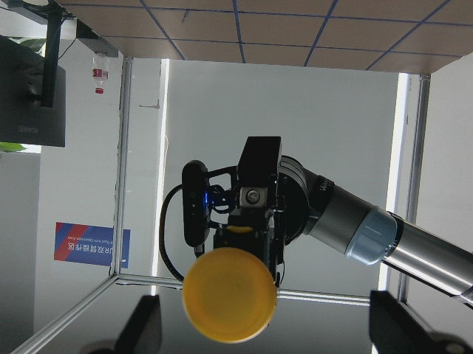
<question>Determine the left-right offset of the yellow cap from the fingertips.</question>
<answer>left: 1.5 cm</answer>
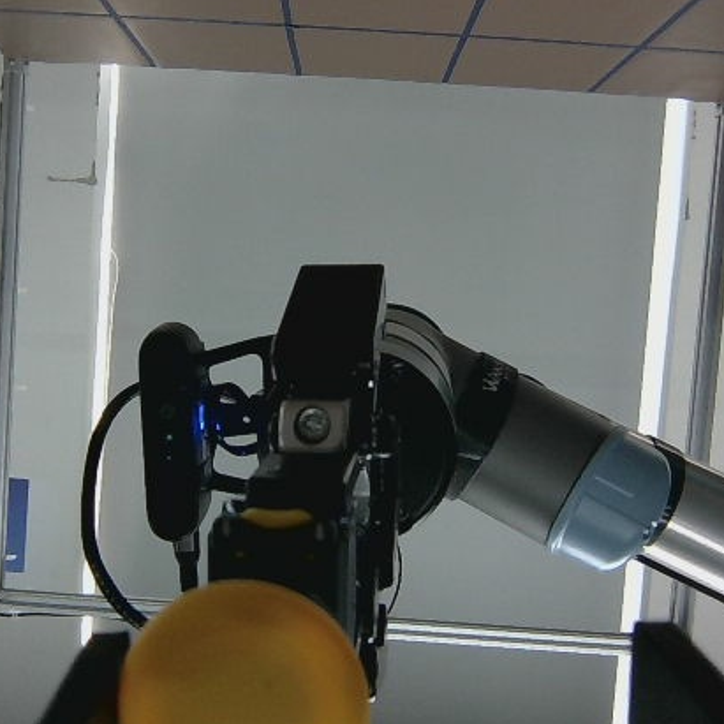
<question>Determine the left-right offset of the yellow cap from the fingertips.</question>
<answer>left: 2.4 cm</answer>
